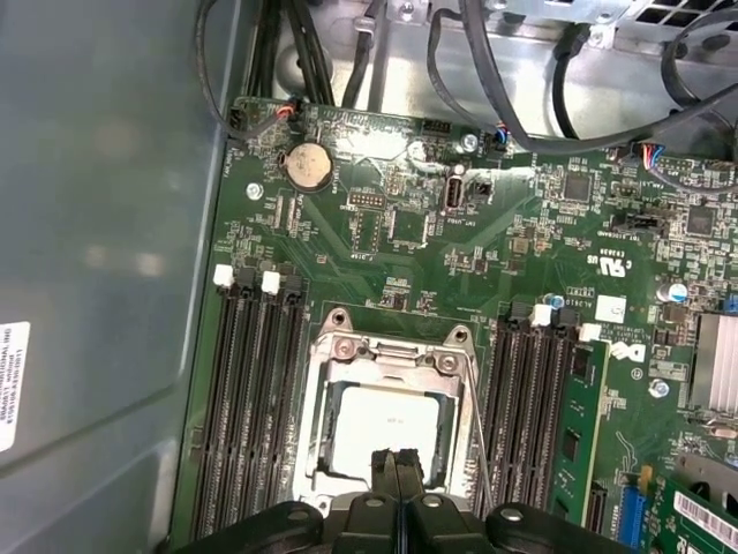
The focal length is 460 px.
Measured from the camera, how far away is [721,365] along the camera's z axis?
197 millimetres

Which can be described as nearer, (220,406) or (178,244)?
(178,244)

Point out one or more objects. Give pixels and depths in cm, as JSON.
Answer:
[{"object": "cpu", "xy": [379, 429], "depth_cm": 19.9}, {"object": "motherboard socket", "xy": [334, 347], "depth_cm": 20.2}]

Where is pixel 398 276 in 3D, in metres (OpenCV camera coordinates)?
(0.014, -0.002, 0.208)

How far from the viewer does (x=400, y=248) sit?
20.9 cm

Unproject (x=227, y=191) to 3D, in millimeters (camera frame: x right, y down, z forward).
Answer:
(-64, -42, 210)

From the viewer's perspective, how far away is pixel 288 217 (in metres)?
0.209

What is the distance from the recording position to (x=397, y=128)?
210 millimetres

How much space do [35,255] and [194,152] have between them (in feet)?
0.300

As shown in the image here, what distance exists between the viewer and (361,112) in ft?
0.689

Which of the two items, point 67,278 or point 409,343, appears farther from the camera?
point 409,343

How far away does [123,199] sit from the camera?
0.455 feet

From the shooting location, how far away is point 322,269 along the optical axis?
0.209 metres

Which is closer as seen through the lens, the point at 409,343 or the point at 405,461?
the point at 405,461

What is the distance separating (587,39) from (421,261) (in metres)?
0.133

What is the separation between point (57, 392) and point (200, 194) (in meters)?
0.102

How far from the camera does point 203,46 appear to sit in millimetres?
172

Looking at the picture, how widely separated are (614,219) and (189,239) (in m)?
0.188
